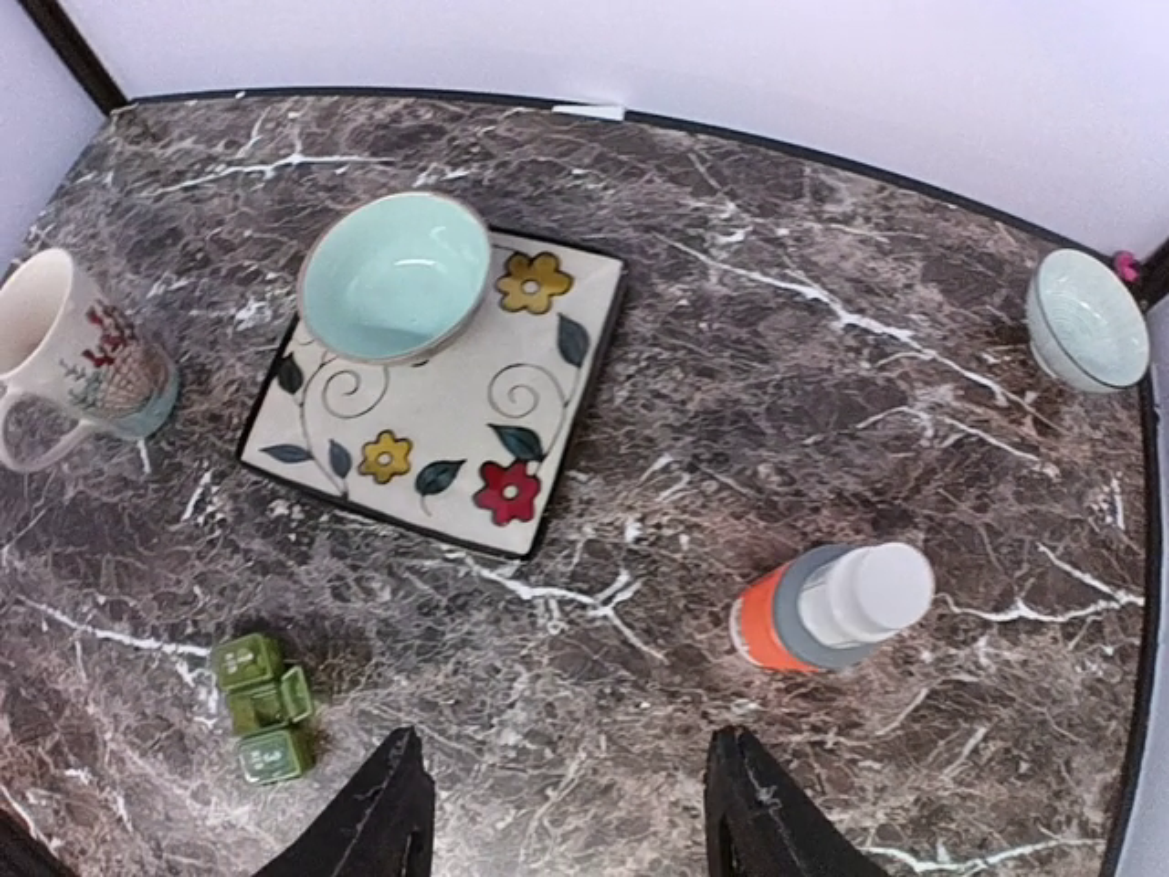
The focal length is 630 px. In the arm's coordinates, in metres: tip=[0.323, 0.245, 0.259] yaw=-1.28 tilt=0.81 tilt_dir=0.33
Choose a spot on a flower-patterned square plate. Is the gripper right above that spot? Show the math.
Flower-patterned square plate: at (444, 446)
Spot straight below the gripper: (590, 695)
Offset right in the image ≈ -0.084 m
Offset up in the image ≈ 0.144 m
Image right, in the arm's axes = (cos(yaw), sin(yaw)) = (cos(-1.28), sin(-1.28)) = (0.287, -0.958)
Image up, in the arm's axes = (-sin(yaw), cos(yaw)) = (0.958, 0.287)
Move = offset right · image right + offset up · image up = -0.084 · (0.287, -0.958) + 0.144 · (0.958, 0.287) = (0.114, 0.122) m
Target = tip + move = (0.323, 0.245) + (0.114, 0.122) = (0.437, 0.367) m
Length of the move = √(0.114² + 0.122²) = 0.167 m
Lined up (within 0.02 m)? 0.167 ≥ 0.02, so no
